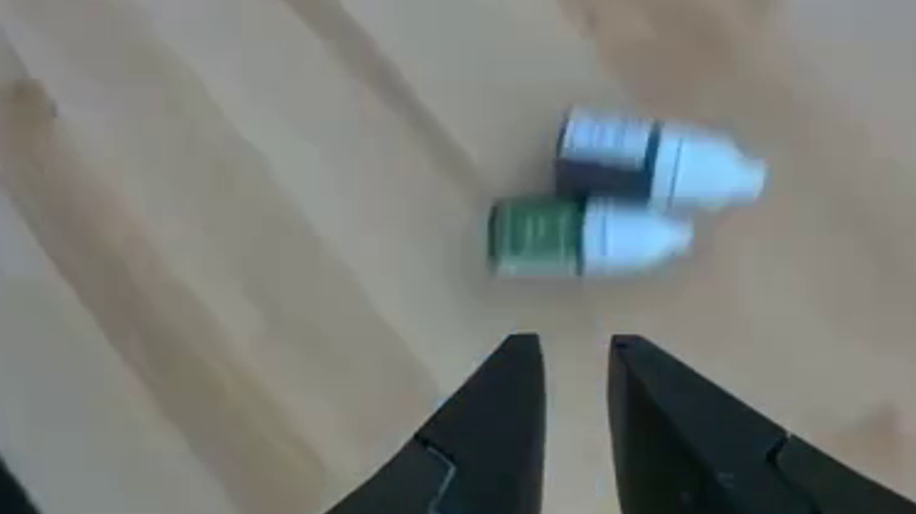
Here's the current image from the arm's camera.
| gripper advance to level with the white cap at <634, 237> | 81 mm. |
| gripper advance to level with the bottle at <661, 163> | 83 mm. |
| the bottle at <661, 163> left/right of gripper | Right. |
